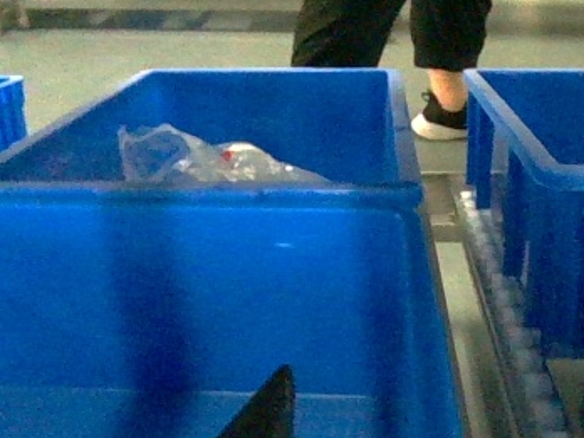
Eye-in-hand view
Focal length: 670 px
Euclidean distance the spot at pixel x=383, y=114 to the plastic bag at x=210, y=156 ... 11 inches
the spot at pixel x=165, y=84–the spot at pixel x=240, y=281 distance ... 21 inches
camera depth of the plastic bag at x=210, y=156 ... 30 inches
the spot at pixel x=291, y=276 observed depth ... 19 inches
